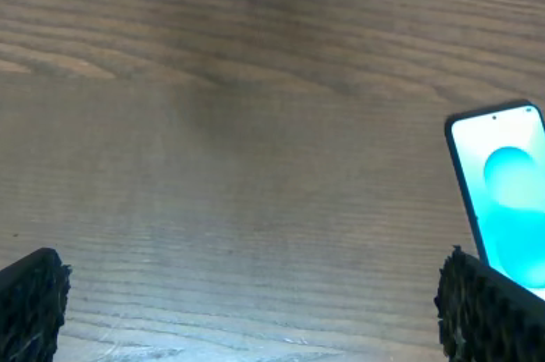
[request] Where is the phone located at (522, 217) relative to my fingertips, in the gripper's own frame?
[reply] 0.190 m to the right / 0.135 m down / 0.187 m forward.
